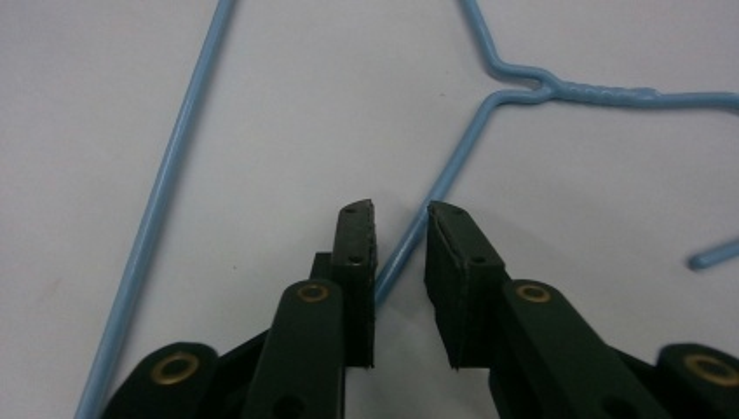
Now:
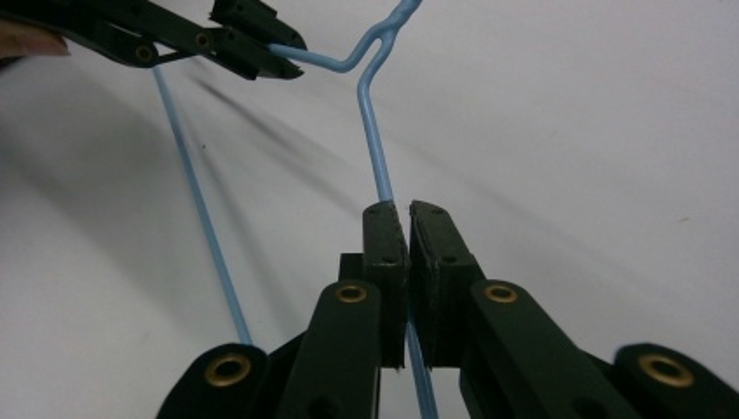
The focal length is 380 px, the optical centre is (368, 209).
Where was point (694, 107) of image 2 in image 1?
out of view
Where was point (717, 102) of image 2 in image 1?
out of view
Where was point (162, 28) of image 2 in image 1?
moved
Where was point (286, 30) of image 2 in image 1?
moved
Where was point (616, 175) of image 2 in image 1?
out of view
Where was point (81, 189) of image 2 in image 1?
out of view
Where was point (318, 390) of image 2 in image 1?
on the gripper
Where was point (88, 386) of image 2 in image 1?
out of view
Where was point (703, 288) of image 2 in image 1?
out of view
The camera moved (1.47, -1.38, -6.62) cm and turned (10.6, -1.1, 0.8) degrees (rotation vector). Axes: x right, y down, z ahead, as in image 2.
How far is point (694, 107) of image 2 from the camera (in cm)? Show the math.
In image 1: out of view, so can't triangulate
Depth by eye ≈ 21.7 cm
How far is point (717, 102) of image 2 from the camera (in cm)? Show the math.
In image 1: out of view, so can't triangulate
Depth by eye ≈ 21.8 cm
